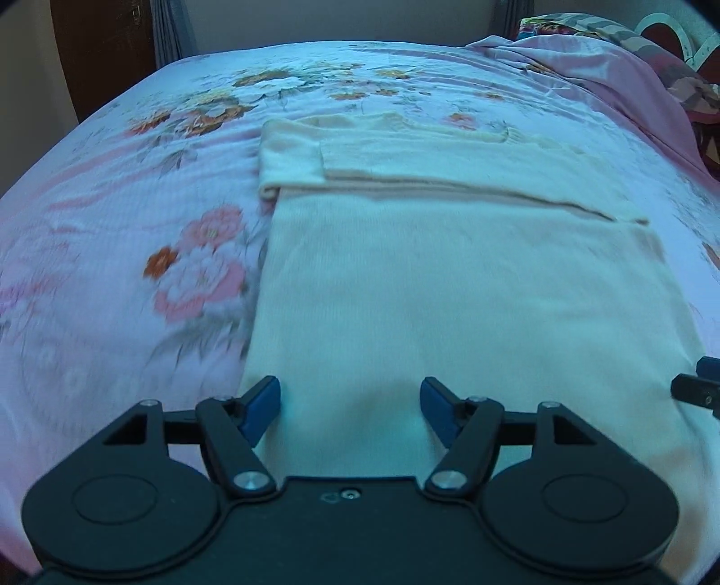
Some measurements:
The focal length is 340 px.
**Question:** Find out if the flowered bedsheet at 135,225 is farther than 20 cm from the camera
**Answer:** Yes.

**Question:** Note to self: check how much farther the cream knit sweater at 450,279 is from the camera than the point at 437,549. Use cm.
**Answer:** It's 17 cm farther away.

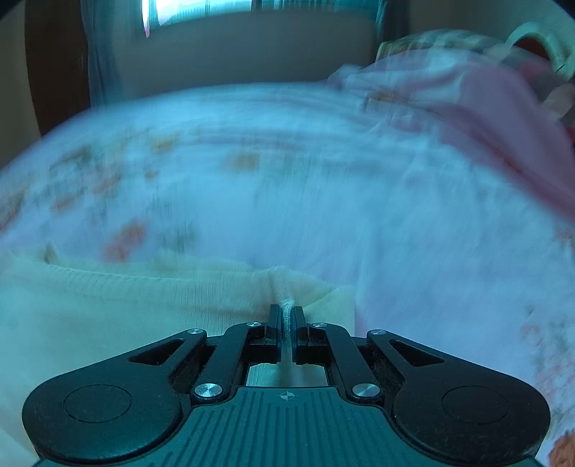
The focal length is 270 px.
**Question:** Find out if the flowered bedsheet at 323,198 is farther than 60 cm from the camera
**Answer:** No.

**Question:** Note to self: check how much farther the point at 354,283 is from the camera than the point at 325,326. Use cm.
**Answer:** It's 9 cm farther away.

